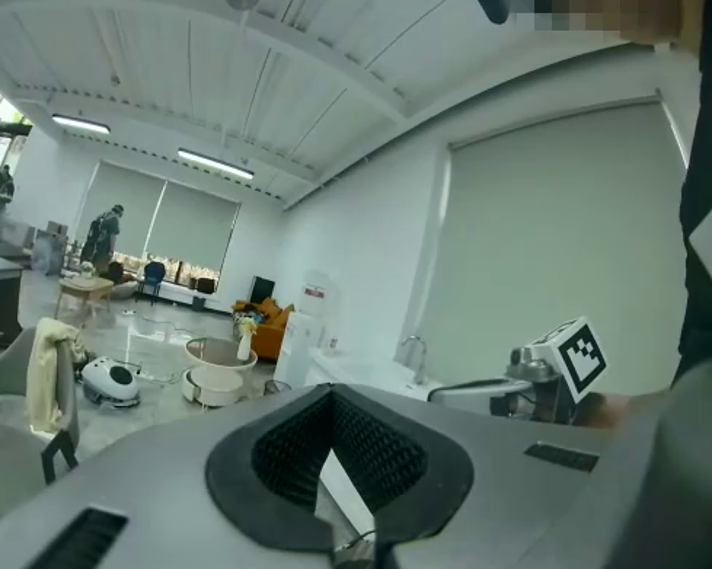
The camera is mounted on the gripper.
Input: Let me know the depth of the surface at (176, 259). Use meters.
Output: It's 4.055 m away.
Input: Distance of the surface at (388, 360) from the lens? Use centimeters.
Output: 151.8 cm or so.
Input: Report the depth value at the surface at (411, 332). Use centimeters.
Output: I'd estimate 159.0 cm.
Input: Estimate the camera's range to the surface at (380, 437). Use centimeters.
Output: About 7.6 cm.
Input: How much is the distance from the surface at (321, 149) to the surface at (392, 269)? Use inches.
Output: Best guess: 84.7 in.
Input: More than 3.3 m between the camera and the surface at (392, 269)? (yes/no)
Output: No.
